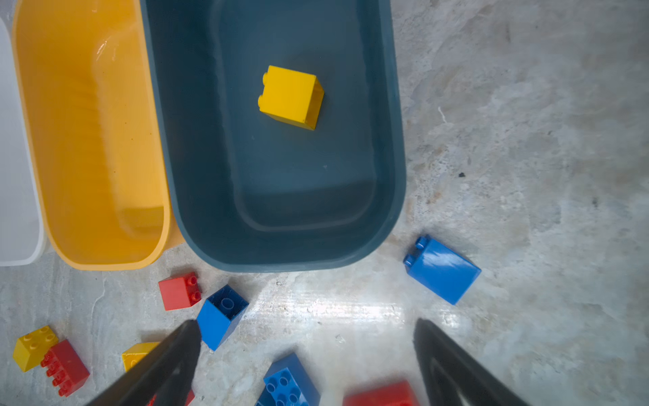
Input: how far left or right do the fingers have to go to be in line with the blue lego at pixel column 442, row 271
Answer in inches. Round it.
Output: right by 4
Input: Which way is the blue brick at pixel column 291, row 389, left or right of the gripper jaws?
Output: left
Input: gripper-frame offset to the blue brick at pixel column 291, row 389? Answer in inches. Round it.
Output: left by 1, down by 6, forward by 2
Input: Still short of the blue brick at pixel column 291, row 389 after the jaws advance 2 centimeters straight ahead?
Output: Yes
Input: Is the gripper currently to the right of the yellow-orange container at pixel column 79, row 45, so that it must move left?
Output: Yes
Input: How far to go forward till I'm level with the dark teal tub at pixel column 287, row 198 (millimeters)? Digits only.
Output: 129
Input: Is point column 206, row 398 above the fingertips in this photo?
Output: No
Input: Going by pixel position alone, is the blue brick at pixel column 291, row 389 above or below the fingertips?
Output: Below
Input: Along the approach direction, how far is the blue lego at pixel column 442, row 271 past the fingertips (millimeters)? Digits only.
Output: 65
